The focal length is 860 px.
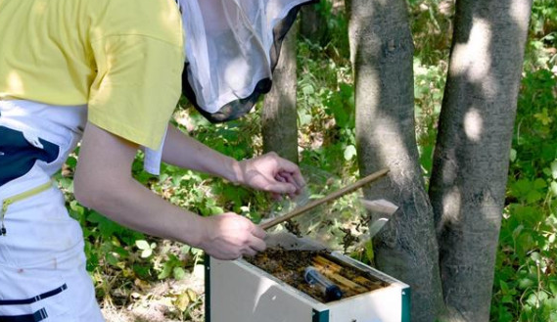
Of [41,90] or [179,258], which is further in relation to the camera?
[179,258]

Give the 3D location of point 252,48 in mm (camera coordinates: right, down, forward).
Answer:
(-65, -277, 2123)

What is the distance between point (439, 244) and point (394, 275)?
0.25 meters

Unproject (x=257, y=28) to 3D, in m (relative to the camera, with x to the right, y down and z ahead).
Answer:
(-0.05, -0.32, 2.07)

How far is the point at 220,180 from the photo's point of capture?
14.6 feet

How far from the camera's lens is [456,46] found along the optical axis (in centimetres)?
273

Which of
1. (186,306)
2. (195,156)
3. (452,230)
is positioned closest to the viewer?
(195,156)

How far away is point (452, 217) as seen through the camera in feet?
9.22

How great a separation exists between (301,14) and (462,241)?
3996 mm

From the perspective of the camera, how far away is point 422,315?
269 centimetres

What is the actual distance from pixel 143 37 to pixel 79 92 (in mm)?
246

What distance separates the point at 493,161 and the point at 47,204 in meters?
1.45

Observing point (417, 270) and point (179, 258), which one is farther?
point (179, 258)

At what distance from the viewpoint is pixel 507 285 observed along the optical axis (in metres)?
3.42

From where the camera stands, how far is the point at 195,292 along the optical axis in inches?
147

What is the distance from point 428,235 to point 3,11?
1444mm

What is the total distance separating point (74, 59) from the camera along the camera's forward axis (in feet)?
5.82

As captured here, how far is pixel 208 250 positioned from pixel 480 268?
1210 mm

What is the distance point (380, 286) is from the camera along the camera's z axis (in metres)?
2.40

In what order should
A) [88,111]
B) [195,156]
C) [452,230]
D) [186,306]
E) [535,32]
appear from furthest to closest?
1. [535,32]
2. [186,306]
3. [452,230]
4. [195,156]
5. [88,111]

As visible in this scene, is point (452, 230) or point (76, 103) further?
point (452, 230)

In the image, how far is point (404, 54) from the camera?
8.39ft

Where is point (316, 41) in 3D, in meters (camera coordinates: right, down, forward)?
(0.30, -0.93, 6.69)
